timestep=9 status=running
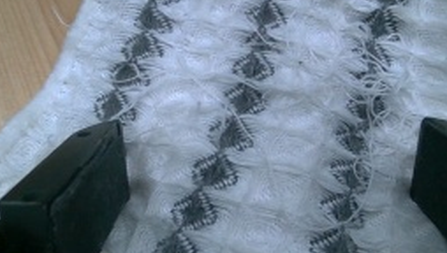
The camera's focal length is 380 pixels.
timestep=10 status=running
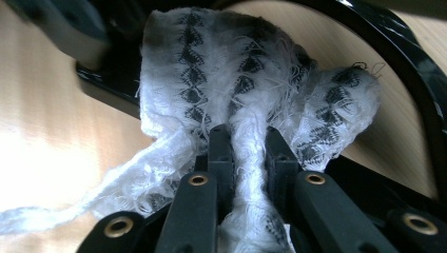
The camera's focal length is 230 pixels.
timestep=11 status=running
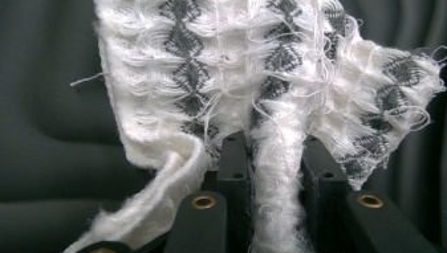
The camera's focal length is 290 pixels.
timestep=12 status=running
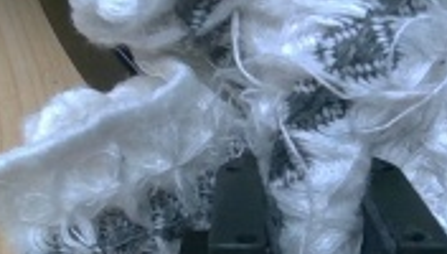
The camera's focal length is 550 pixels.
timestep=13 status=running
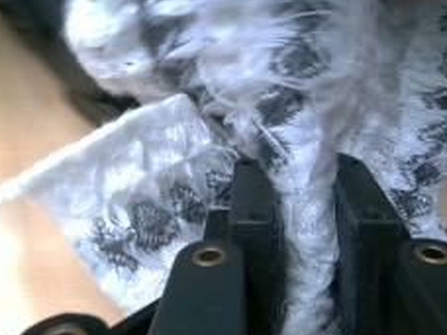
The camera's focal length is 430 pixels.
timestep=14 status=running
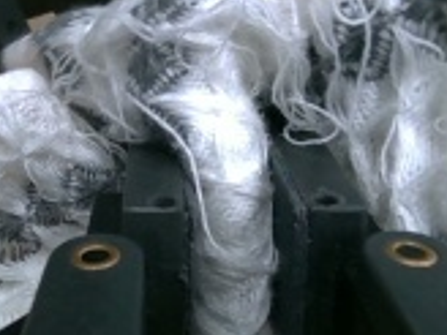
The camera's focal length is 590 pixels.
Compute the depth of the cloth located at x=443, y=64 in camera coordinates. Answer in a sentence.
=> The cloth located at x=443, y=64 appears at a camera distance of 9.1 cm.
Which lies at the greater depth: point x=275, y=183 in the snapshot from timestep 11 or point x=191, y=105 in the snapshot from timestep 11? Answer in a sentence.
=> Of point x=275, y=183 in the snapshot from timestep 11 and point x=191, y=105 in the snapshot from timestep 11, the more distant from the viewpoint is point x=191, y=105 in the snapshot from timestep 11.
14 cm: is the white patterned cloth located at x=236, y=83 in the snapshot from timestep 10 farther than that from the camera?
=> no
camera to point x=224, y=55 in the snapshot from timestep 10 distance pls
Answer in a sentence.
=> Point x=224, y=55 in the snapshot from timestep 10 lies at roughly 10.7 cm from the camera.
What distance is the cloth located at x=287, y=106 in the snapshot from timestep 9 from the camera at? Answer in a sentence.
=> The distance from the camera to the cloth located at x=287, y=106 in the snapshot from timestep 9 is 9.9 cm.
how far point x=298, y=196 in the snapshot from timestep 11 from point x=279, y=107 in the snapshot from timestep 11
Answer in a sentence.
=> A string stretched from point x=298, y=196 in the snapshot from timestep 11 to point x=279, y=107 in the snapshot from timestep 11 would measure 2.9 cm.
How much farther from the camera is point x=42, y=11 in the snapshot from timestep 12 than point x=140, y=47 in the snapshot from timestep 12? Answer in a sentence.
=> Along the depth axis, point x=42, y=11 in the snapshot from timestep 12 lies beyond point x=140, y=47 in the snapshot from timestep 12 by 5.6 cm.
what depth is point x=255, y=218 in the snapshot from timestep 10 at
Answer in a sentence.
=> Point x=255, y=218 in the snapshot from timestep 10 lies at roughly 7.0 cm from the camera.
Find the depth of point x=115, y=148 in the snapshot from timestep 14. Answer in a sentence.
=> Point x=115, y=148 in the snapshot from timestep 14 has a depth from the camera of 9.5 cm.
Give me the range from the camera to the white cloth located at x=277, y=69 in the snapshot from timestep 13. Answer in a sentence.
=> The range from the camera to the white cloth located at x=277, y=69 in the snapshot from timestep 13 is 8.8 cm.
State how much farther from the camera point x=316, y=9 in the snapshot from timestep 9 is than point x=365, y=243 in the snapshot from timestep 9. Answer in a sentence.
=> Along the depth axis, point x=316, y=9 in the snapshot from timestep 9 lies beyond point x=365, y=243 in the snapshot from timestep 9 by 2.9 cm.
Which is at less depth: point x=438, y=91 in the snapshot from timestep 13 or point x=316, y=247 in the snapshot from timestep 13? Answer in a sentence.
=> The nearer to the camera, of point x=438, y=91 in the snapshot from timestep 13 and point x=316, y=247 in the snapshot from timestep 13, is point x=316, y=247 in the snapshot from timestep 13.
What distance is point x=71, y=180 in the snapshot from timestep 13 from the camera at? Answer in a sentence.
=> The camera sees point x=71, y=180 in the snapshot from timestep 13 at a depth of 9.5 cm.
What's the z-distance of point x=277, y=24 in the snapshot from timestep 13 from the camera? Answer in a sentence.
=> Seen from the camera, point x=277, y=24 in the snapshot from timestep 13 lies at a depth of 8.9 cm.
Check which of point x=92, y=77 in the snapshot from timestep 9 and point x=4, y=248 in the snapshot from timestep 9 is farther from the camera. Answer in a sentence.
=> Between point x=92, y=77 in the snapshot from timestep 9 and point x=4, y=248 in the snapshot from timestep 9, the object deeper in the scene is point x=92, y=77 in the snapshot from timestep 9.
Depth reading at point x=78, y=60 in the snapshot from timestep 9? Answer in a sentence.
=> The z-distance from the camera to point x=78, y=60 in the snapshot from timestep 9 is 10.6 cm.
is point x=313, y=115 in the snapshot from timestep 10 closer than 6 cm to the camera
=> no
